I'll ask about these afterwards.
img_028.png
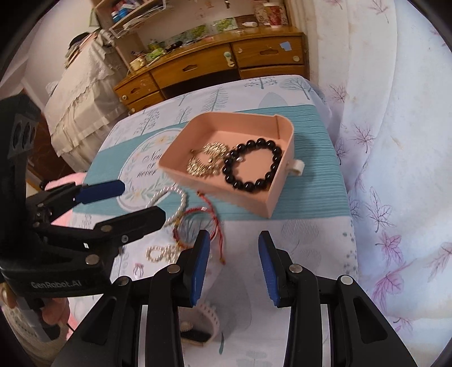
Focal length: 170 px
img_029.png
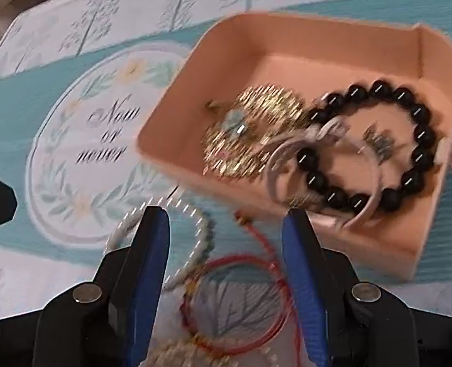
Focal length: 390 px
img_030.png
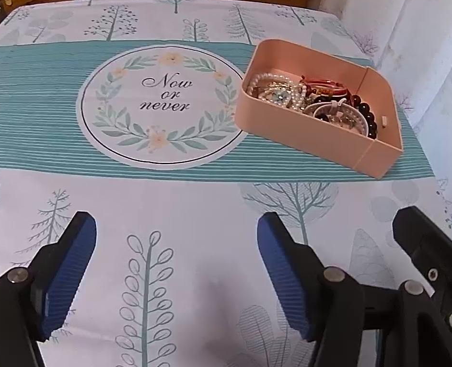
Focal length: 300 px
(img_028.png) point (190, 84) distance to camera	83.4 cm
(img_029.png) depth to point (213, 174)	25.5 cm
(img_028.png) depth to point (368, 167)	27.3 cm
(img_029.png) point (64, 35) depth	44.6 cm
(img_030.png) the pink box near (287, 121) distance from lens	27.6 cm
